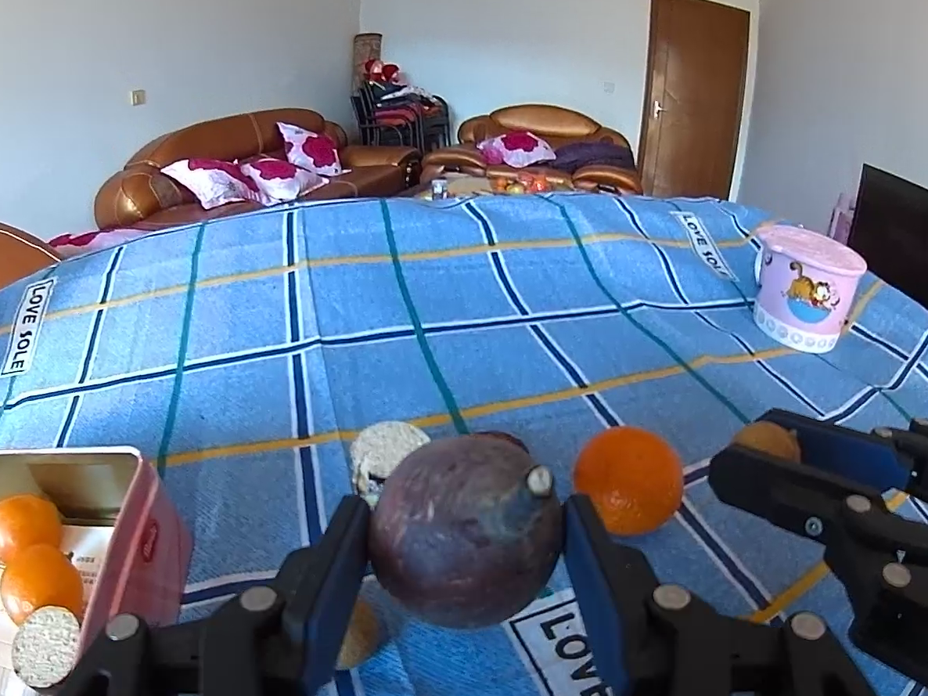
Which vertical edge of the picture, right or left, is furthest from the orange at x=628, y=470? left
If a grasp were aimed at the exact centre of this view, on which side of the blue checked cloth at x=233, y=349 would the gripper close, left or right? right
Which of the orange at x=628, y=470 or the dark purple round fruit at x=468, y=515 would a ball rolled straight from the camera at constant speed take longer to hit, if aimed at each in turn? the orange
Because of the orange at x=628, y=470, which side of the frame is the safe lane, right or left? left
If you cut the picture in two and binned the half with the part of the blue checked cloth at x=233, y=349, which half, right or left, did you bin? left
